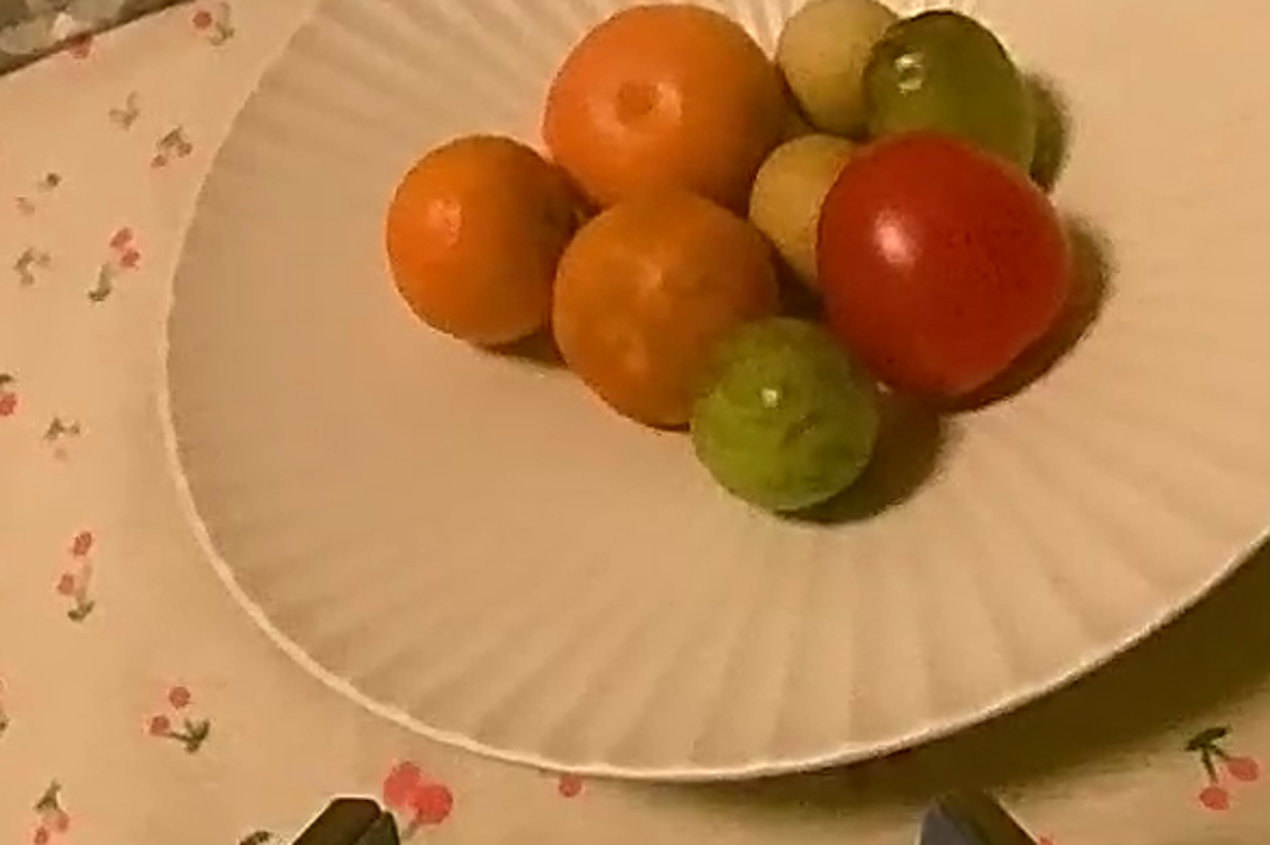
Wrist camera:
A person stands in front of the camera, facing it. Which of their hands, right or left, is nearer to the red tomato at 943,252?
left

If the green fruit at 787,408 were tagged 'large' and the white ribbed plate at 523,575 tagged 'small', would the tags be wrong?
yes

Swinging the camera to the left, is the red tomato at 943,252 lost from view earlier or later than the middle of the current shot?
earlier

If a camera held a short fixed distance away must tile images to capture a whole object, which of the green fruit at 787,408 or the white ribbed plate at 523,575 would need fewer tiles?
the green fruit

